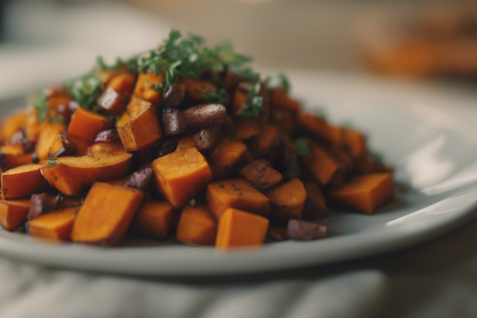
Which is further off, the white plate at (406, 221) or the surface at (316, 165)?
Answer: the surface at (316, 165)
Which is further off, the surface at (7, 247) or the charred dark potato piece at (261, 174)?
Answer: the charred dark potato piece at (261, 174)
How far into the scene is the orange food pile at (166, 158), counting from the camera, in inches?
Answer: 11.2 inches
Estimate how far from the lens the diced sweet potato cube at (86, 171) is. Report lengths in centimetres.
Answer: 28.4 centimetres
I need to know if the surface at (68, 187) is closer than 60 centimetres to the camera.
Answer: yes
